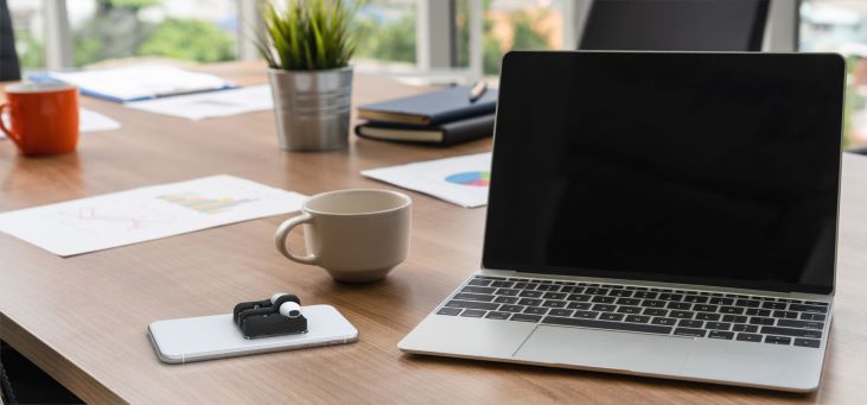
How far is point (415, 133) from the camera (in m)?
1.572
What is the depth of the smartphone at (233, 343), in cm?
79.0
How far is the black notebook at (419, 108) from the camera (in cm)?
161.3
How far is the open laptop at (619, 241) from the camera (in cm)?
85.6
